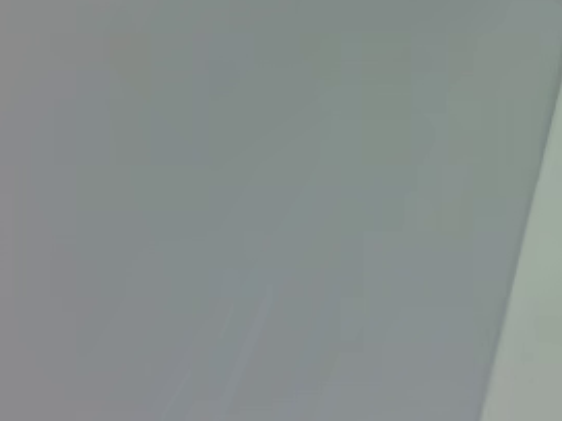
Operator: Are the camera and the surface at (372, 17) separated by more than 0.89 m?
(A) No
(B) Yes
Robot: A
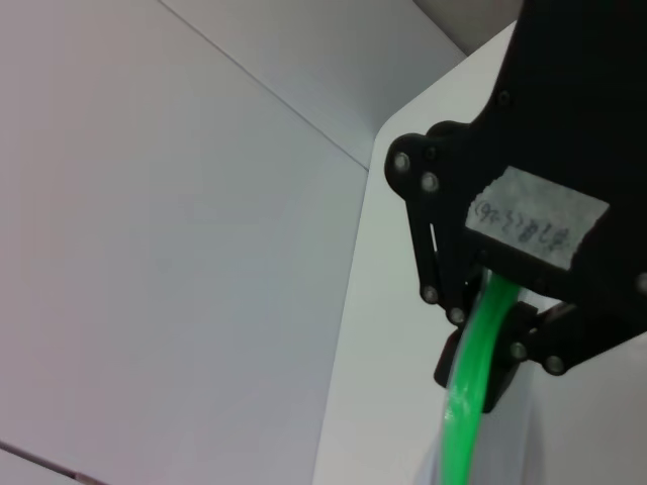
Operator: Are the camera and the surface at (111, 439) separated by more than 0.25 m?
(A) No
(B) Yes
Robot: B
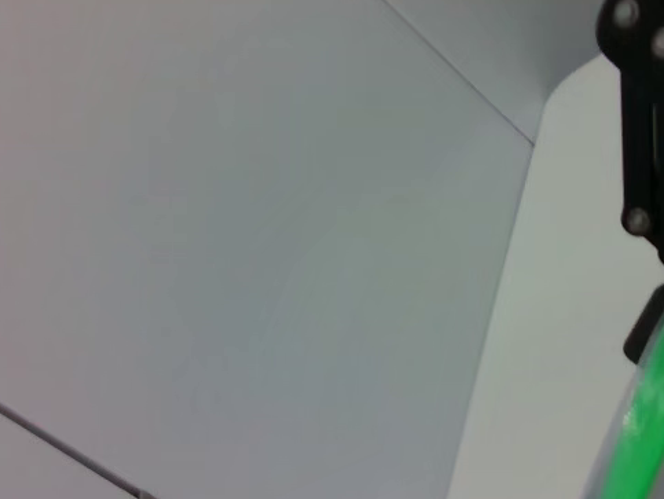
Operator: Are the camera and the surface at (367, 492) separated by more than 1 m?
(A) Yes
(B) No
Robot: B
